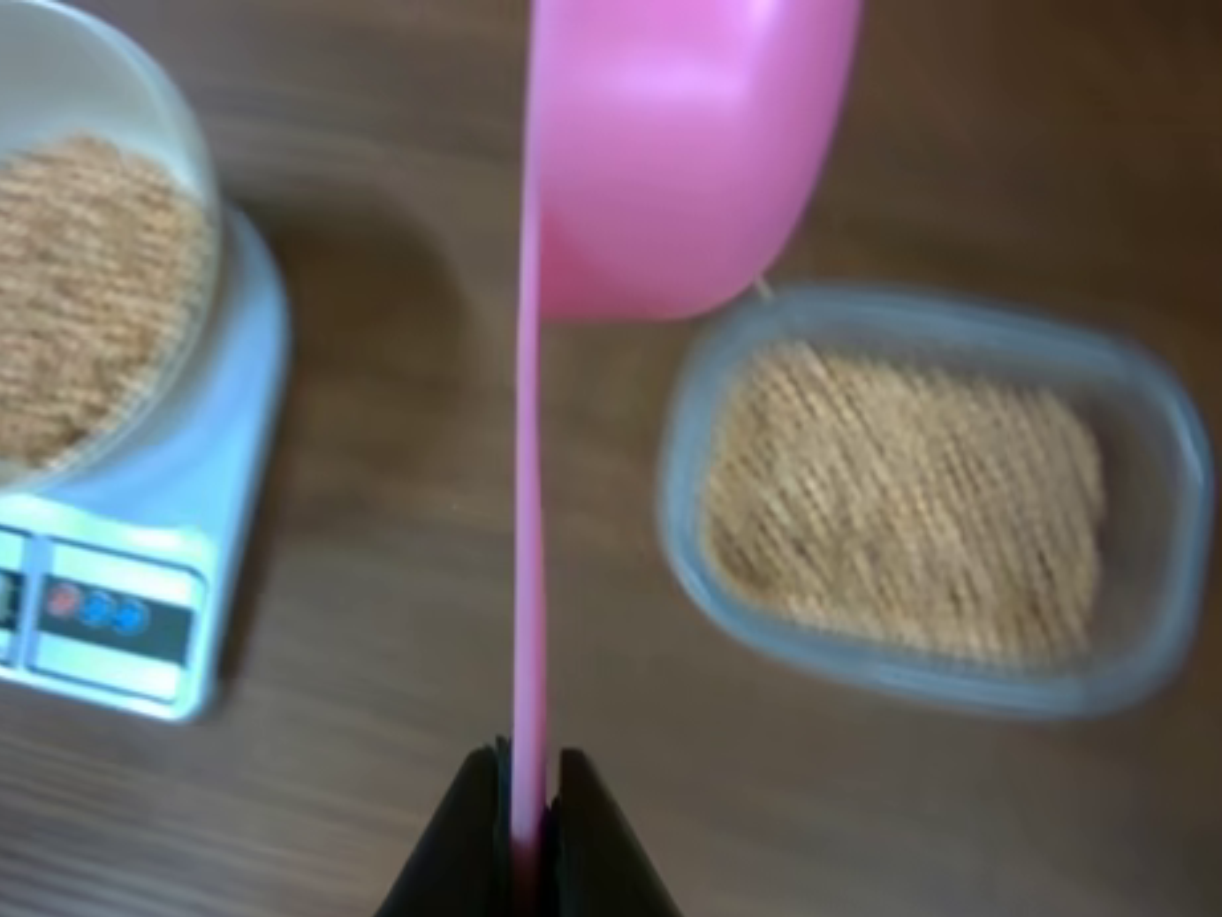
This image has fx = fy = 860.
Prompt: For my lab report, what is the width of the bowl @ (907, 329)?
Response: 166 mm.

Prompt: Report the depth value at the bowl @ (907, 329).
Response: 277 mm.

